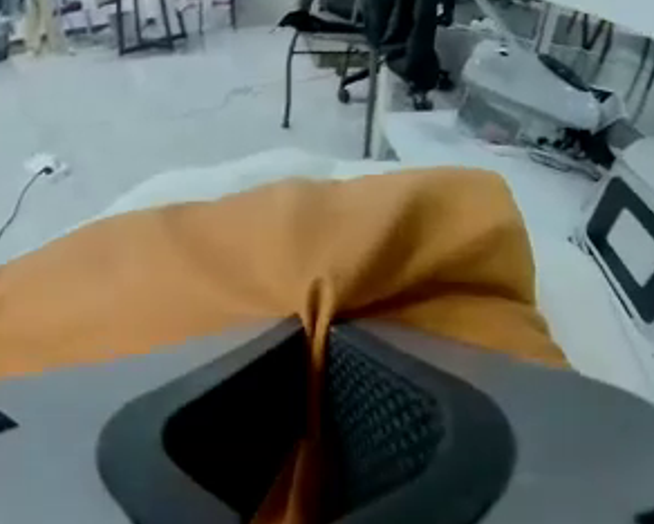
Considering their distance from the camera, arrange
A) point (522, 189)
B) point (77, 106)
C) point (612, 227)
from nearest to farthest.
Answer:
point (612, 227) → point (522, 189) → point (77, 106)

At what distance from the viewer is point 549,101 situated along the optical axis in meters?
0.693

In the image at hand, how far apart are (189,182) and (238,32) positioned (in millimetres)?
2594

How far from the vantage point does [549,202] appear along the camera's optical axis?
654 mm

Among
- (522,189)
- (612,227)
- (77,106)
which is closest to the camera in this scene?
(612,227)

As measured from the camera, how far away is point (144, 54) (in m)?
1.936

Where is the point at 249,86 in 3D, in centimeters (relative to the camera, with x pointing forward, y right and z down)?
(153.4, -40.7, -88.2)

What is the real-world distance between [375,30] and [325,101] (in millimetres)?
791

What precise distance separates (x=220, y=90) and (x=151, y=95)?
378mm

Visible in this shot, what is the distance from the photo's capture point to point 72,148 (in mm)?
1102

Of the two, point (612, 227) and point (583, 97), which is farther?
point (583, 97)

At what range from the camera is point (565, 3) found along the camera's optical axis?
25.3cm

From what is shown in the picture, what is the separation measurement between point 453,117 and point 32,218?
4.408 feet

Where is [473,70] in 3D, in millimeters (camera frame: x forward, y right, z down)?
(735, 394, -474)

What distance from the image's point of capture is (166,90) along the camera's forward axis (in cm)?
149.9

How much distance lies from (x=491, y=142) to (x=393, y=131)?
28.2 centimetres

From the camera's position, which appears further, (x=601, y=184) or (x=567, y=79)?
(x=567, y=79)

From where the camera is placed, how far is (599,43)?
1297 mm

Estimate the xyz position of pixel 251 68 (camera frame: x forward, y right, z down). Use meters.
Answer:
(1.724, -0.455, -1.117)

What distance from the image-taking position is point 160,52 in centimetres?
196.8

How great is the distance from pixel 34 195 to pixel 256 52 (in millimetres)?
1701

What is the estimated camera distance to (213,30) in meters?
2.428
